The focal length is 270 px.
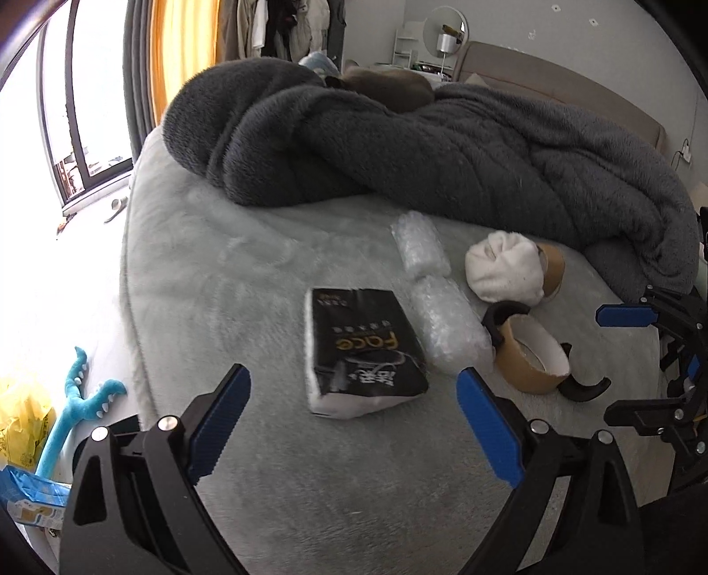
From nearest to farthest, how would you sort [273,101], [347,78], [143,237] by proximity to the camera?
[273,101] < [143,237] < [347,78]

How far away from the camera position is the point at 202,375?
5.08 inches

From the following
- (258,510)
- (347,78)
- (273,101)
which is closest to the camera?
(258,510)

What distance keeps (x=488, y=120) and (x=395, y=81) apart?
16.2 cm

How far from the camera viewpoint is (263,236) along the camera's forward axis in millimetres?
222

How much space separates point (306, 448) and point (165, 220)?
10.82 inches

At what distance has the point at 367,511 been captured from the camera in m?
0.088

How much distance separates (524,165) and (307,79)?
307 mm

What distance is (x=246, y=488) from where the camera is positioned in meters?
0.092

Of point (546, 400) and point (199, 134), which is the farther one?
point (199, 134)

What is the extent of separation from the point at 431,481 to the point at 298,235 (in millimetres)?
208

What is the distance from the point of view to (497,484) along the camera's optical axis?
9.5 centimetres

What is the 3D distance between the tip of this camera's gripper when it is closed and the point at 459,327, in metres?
0.058

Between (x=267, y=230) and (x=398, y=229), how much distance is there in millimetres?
114

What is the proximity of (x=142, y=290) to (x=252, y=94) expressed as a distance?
9.16 inches

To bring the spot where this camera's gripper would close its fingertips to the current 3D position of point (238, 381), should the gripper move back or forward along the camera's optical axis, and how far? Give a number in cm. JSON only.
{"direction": "back", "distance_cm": 3.3}

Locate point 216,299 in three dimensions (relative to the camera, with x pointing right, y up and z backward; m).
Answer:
(-0.090, -0.004, -0.165)

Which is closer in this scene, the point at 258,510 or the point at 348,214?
the point at 258,510

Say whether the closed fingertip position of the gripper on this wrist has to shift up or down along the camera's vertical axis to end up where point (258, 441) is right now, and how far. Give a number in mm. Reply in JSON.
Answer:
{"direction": "down", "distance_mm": 34}

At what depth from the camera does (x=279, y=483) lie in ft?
0.310

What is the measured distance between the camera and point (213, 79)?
0.680 feet

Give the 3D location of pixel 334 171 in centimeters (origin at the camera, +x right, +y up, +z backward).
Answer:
(-1.9, 13.4, -27.7)

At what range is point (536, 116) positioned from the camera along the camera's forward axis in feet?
0.947

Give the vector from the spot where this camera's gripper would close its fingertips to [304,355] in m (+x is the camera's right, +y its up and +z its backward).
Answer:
(-0.026, 0.001, -0.013)

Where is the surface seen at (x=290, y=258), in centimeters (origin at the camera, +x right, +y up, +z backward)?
(-4.7, 2.6, -20.3)

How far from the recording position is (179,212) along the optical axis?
0.830 feet

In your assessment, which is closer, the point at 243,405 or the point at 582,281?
the point at 243,405
